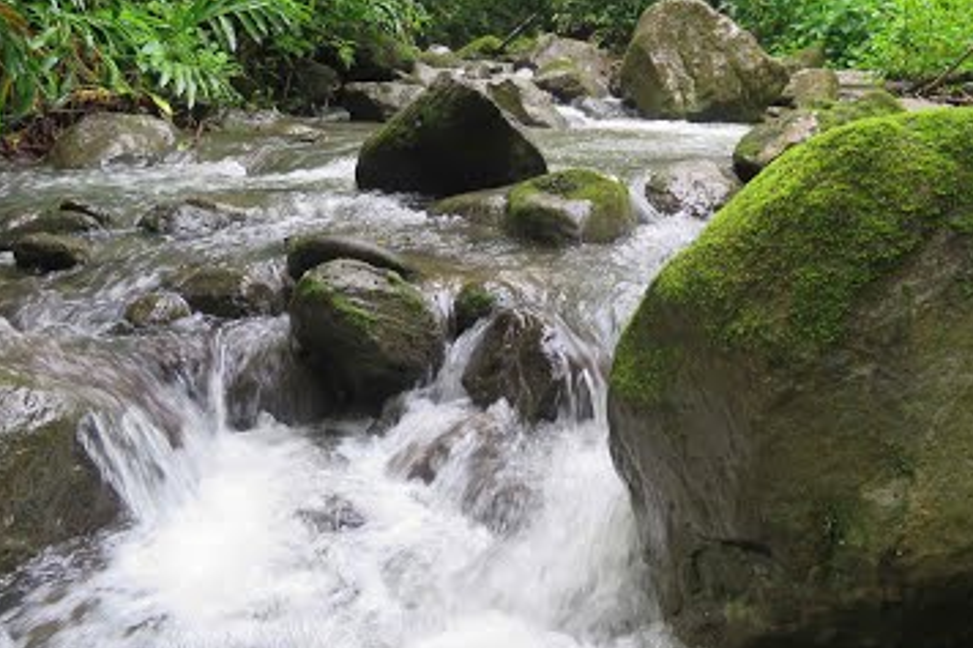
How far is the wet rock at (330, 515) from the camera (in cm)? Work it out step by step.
Edges: (299, 518), (358, 509)
Actual size ≈ 22.4 cm
Size in pixels = sqrt((358 - 299)^2 + (518 - 509)^2) = 60 px
Focal length ≈ 870 px
Distance from the camera = focal length * actual size / size in pixels = 870 * 22.4 / 60 = 324.8 cm
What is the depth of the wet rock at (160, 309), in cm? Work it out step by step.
Edges: (123, 315), (188, 303)
Actual size ≈ 32.0 cm
Size in pixels = sqrt((188 - 123)^2 + (315 - 303)^2) = 66 px
Distance from the camera = focal length * actual size / size in pixels = 870 * 32.0 / 66 = 421.8 cm
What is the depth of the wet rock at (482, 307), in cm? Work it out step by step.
Edges: (449, 327), (509, 288)
Actual size ≈ 34.7 cm
Size in pixels = sqrt((509 - 449)^2 + (327 - 288)^2) = 72 px
Distance from the camera = focal length * actual size / size in pixels = 870 * 34.7 / 72 = 419.3 cm
